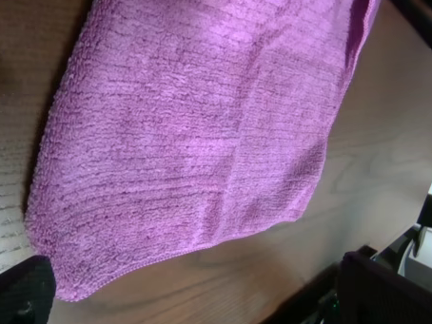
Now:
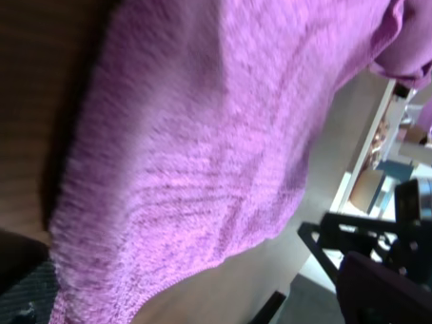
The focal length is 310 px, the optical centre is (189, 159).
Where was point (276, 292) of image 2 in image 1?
[366, 246]
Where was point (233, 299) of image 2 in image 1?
[309, 229]
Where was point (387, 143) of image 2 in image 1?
out of view
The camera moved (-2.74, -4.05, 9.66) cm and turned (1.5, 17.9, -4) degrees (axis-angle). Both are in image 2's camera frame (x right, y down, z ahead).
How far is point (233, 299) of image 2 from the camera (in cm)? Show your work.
Same point in image 1: (309, 229)
Lens distortion: small
Corrected for the turn = (309, 229) rotated by (-1.5, -17.9, 4) degrees = (202, 237)
Disparity in y = 237 − 299 = -62 px
Pixels from centre = 237 − 159 = 78 px
Depth = (focal length × move down − pixels from centre × move ahead) ÷ disparity = (310 × (-4.05) − 78 × 9.66) ÷ (-62) = (-1255.5 − 753.48) ÷ (-62) = -2008.98 ÷ (-62) = 32.4 cm
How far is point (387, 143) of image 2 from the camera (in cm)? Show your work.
Same point in image 1: out of view, so can't triangulate
Depth ≈ 118.3 cm
